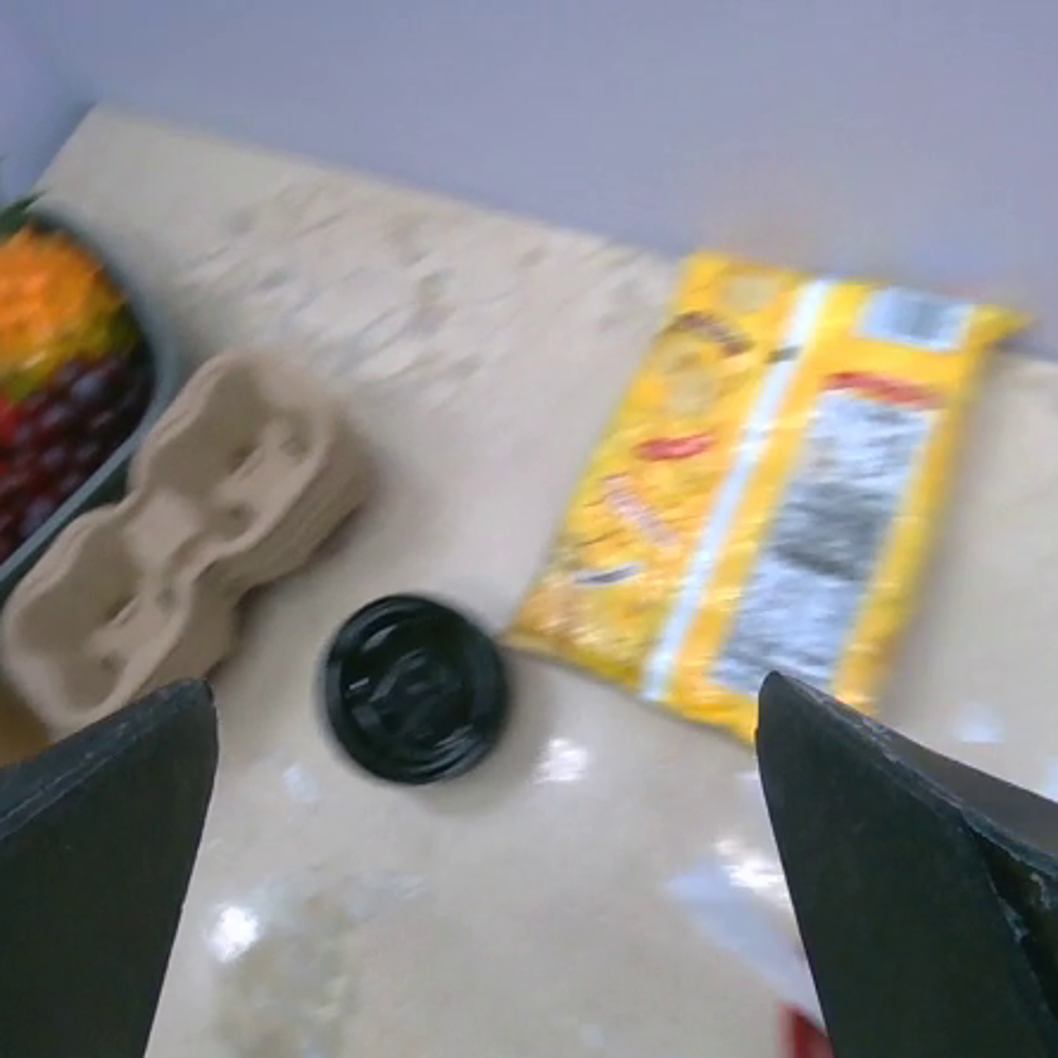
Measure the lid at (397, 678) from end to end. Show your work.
True span ≈ 9.1 cm
Edges: (340, 633), (487, 751)
Span in pixels = √((487 - 340)² + (751 - 633)²) = 189 px
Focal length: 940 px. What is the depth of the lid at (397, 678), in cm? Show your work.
Depth = focal length · true span / span in pixels = 940 · 9.1 / 189 = 45.3 cm
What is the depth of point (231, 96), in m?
0.635
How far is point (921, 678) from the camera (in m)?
0.415
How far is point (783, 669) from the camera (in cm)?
40.7
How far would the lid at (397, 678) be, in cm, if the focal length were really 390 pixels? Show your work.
Depth = focal length · true span / span in pixels = 390 · 9.1 / 189 = 18.8 cm
